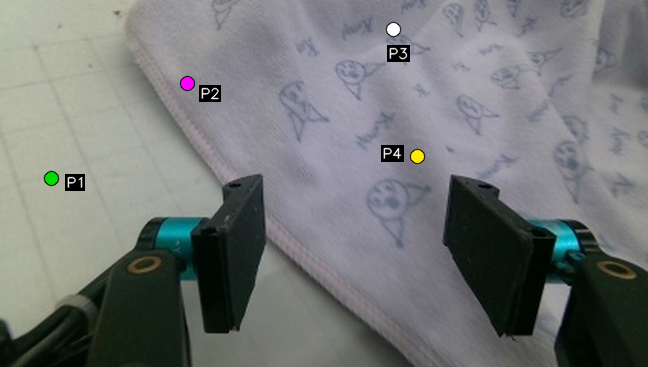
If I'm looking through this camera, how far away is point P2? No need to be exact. 5 in
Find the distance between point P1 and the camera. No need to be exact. 4 in
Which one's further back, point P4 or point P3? point P3
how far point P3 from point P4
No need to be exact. 3 in
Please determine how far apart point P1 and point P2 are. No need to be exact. 2 in
